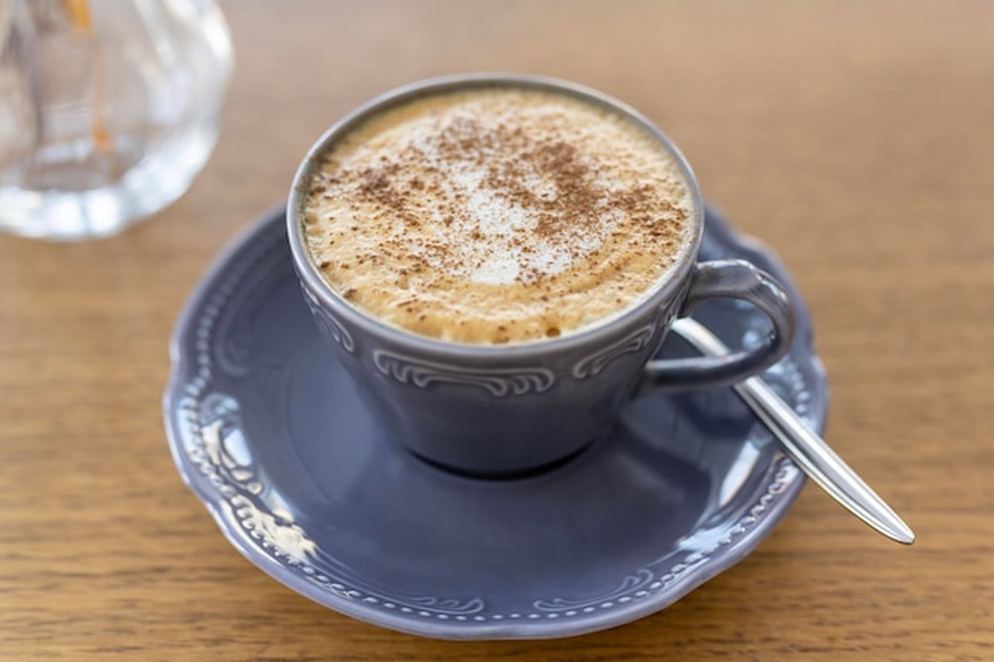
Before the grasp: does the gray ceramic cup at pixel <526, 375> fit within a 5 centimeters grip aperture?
no
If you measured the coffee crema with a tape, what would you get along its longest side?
around 8.9 centimeters
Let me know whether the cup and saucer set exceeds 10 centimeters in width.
yes
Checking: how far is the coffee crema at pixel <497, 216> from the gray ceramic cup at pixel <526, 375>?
around 4.6 centimeters
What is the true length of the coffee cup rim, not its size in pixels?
around 9.2 centimeters
